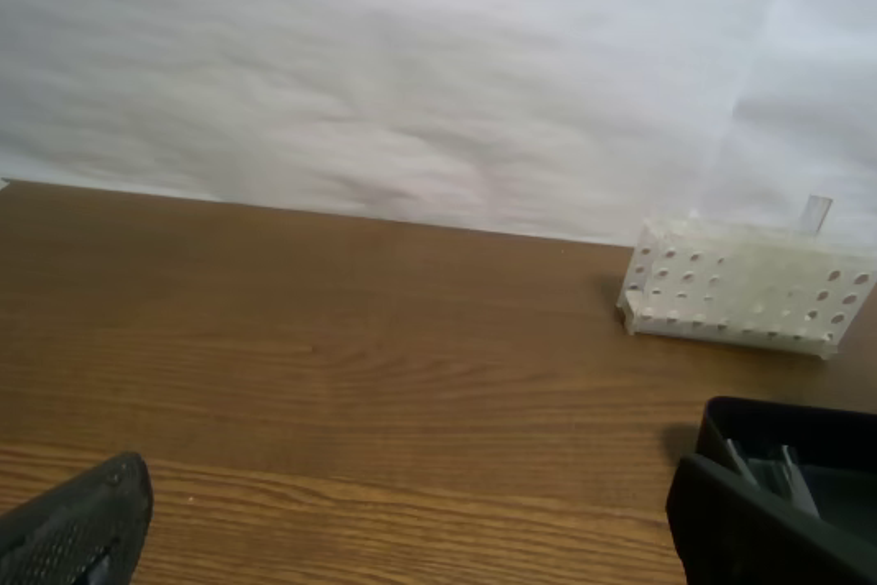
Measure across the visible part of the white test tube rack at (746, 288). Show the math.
Actual span ≈ 19.1 cm
Edge pixels: (633, 254), (874, 285)
Span in pixels = √((874 − 633)² + (285 − 254)²) = 243 px
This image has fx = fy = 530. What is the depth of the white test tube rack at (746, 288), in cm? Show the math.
Distance from the camera = focal length × actual span ÷ span in pixels = 530 × 19.1 ÷ 243 = 41.7 cm
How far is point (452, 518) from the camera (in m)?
0.295
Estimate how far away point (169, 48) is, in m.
0.559
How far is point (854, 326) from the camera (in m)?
0.516
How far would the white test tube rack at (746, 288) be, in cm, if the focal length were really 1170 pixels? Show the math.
Distance from the camera = focal length × actual span ÷ span in pixels = 1170 × 19.1 ÷ 243 = 92.0 cm
